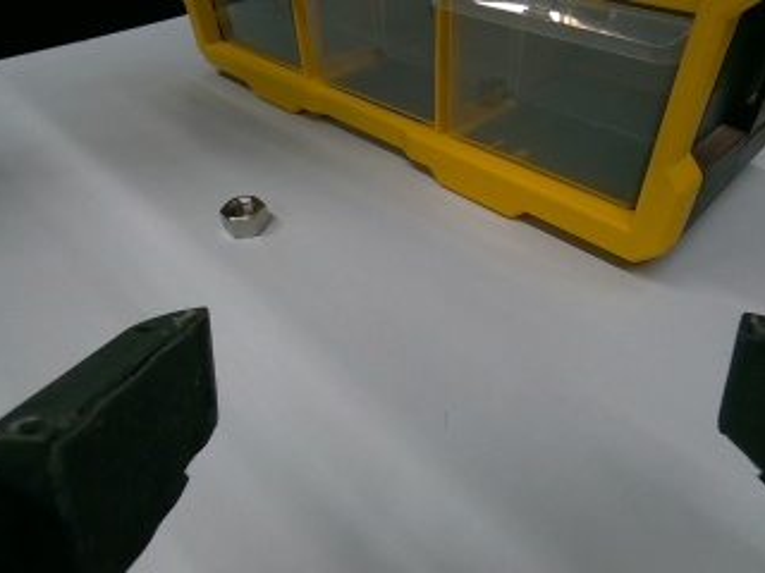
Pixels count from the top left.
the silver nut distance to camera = 0.272 m
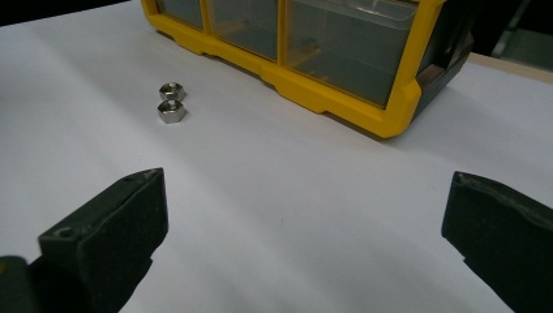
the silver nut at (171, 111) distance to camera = 0.254 m
